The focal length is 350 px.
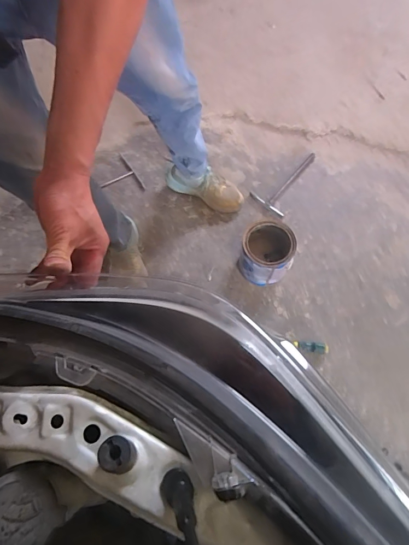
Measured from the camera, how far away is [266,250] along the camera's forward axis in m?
1.163

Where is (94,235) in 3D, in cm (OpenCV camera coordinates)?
(-12.6, -4.3, 40.2)

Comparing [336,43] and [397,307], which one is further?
[336,43]

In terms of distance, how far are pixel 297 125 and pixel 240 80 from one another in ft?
1.176

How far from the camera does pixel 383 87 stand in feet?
5.030

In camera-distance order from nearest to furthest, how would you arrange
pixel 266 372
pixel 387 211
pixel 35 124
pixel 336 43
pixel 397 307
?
1. pixel 266 372
2. pixel 35 124
3. pixel 397 307
4. pixel 387 211
5. pixel 336 43

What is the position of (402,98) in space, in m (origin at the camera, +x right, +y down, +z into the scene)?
(0.856, -0.757, 1.521)

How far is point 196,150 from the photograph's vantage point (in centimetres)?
101.1

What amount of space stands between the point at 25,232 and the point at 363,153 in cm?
132.2

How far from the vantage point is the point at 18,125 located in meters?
0.547

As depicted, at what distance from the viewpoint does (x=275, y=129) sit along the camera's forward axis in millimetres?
1444

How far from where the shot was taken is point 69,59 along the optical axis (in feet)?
1.181

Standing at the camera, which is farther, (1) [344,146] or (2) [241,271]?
(1) [344,146]

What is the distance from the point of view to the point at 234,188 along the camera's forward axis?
1.254m

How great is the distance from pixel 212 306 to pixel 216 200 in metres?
0.976

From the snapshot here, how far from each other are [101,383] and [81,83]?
0.299m

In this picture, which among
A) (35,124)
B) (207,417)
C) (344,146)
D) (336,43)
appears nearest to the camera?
(207,417)

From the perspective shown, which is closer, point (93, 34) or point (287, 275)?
point (93, 34)

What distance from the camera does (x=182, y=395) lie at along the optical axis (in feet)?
0.859

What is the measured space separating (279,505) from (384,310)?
3.411 feet

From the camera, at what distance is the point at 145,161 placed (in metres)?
1.386

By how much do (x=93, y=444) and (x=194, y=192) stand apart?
1114 mm

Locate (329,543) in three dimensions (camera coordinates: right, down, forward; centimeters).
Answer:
(7.4, 16.0, 20.7)
